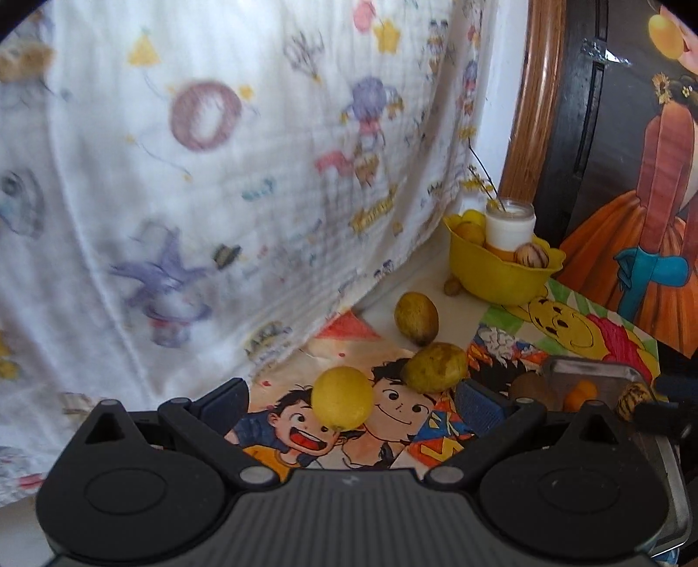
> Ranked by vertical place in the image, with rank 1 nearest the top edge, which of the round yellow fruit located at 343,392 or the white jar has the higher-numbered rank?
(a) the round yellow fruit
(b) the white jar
(a) the round yellow fruit
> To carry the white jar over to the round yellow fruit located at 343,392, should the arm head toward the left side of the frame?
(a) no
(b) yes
(b) yes
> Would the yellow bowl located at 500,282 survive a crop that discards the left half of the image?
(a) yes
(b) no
(a) yes
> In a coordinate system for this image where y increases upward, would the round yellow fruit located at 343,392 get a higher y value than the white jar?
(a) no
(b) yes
(a) no
